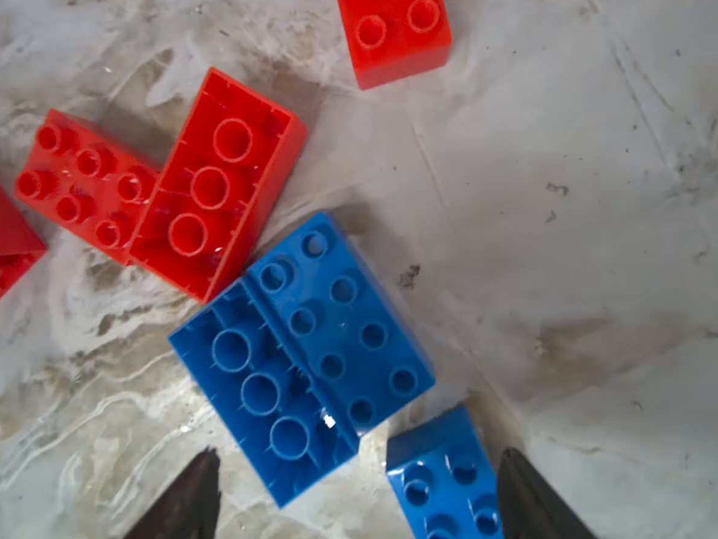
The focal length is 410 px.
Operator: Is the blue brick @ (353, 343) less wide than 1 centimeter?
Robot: No
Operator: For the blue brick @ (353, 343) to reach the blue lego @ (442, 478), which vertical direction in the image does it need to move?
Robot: down
